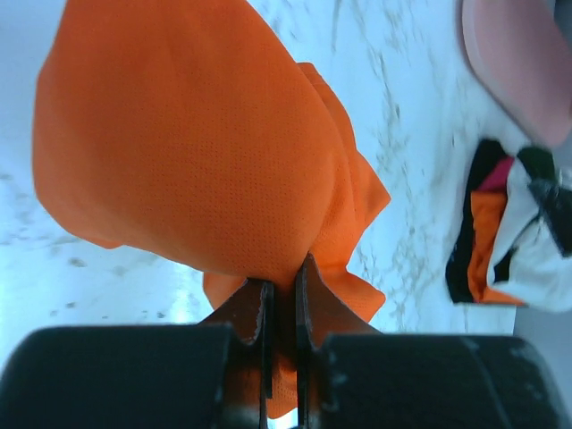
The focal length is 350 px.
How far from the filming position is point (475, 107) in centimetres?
53.4

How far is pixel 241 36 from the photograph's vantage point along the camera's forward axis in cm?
12.5

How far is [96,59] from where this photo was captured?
0.400ft

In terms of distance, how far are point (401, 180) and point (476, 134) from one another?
0.187 meters

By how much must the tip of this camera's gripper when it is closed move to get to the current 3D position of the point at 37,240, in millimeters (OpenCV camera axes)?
(-182, -1, 102)

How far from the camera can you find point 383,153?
1.429ft

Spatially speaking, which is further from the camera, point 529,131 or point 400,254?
point 529,131

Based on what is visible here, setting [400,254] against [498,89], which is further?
[498,89]

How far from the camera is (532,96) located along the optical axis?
1.884ft

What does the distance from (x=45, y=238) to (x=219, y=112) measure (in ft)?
0.704

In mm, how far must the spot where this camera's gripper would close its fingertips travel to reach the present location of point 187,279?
195

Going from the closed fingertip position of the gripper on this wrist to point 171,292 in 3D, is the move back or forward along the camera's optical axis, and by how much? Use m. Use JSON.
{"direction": "forward", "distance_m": 0.161}

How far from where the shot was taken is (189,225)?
0.366 feet

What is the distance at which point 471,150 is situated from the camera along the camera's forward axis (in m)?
0.542

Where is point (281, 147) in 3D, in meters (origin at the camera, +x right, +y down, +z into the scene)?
(-0.003, -0.023, 0.117)

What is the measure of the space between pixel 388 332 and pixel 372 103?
0.304 m

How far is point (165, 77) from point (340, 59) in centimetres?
30.7

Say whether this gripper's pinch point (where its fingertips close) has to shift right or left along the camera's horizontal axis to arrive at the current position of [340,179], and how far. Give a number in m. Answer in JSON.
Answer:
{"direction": "right", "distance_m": 0.021}

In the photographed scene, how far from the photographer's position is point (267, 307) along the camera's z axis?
0.296 ft

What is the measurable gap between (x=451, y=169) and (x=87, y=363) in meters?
0.557

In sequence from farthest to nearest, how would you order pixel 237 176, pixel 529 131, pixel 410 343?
pixel 529 131 > pixel 237 176 > pixel 410 343

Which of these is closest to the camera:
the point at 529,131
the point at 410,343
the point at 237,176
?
the point at 410,343

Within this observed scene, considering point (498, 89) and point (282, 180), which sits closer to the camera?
point (282, 180)

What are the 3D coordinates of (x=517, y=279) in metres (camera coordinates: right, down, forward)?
(0.315, 0.088, 0.482)

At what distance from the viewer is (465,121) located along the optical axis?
1.717ft

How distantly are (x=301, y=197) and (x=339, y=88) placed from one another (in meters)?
0.305

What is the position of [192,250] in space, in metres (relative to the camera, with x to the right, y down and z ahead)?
(-0.032, 0.011, 0.115)
